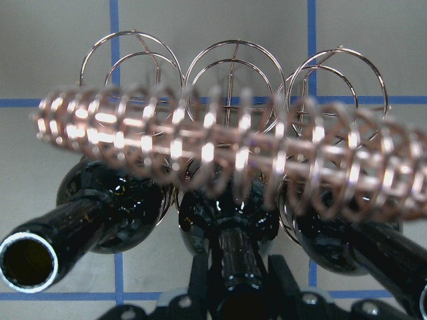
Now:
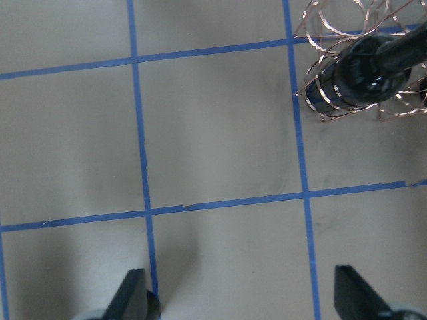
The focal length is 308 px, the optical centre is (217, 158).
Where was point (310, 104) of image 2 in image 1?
hidden
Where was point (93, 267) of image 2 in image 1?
out of view
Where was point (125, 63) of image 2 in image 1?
out of view
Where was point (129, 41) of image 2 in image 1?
out of view
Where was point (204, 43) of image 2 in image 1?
[10, 90]
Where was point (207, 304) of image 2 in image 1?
out of view
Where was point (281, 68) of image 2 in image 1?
hidden
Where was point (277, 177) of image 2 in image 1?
[86, 270]
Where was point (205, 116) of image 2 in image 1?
[3, 184]
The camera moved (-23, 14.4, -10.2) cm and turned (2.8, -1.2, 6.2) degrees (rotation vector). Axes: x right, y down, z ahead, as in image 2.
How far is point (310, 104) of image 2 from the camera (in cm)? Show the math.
Same point in image 1: hidden, so can't triangulate
Depth ≈ 43.6 cm
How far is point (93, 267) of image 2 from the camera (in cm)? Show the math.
Same point in image 1: out of view, so can't triangulate
Depth ≈ 48.0 cm
